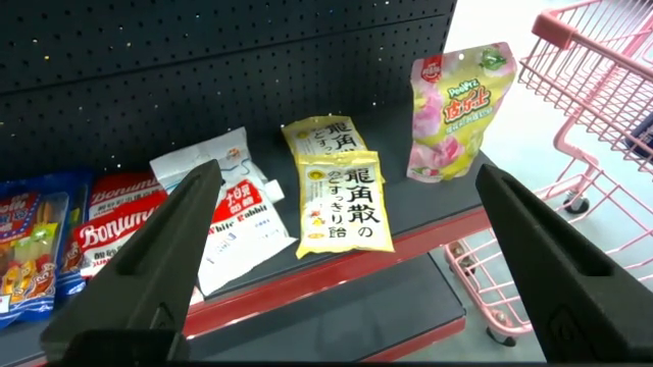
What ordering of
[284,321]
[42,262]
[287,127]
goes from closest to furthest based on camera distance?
[42,262] → [287,127] → [284,321]

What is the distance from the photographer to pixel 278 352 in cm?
74.3

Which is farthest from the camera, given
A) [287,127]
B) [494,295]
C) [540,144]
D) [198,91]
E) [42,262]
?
[540,144]

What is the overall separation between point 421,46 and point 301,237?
42.3 centimetres

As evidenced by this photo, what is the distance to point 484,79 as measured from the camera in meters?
0.47

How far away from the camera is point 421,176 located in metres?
0.55

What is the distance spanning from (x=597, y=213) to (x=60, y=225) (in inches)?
61.87

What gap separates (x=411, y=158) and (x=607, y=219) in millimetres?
1137

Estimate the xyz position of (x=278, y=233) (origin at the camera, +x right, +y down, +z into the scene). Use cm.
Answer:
(-6.4, 5.9, 46.0)

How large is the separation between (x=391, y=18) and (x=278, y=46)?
0.653ft

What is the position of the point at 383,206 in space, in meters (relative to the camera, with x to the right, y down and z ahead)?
(0.084, 0.023, 0.488)

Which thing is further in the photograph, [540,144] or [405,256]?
[540,144]

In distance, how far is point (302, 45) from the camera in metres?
0.53

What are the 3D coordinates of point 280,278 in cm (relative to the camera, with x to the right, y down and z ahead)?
(-5.9, 11.6, 44.3)

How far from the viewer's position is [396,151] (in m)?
0.60

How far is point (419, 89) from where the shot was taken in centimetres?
44.9

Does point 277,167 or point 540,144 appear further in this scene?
point 540,144

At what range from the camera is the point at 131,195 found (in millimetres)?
503

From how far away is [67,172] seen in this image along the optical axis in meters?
0.52

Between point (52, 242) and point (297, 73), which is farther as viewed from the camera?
point (297, 73)

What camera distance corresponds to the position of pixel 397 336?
764mm

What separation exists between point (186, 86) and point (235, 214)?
0.718ft

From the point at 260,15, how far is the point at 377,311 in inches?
26.15
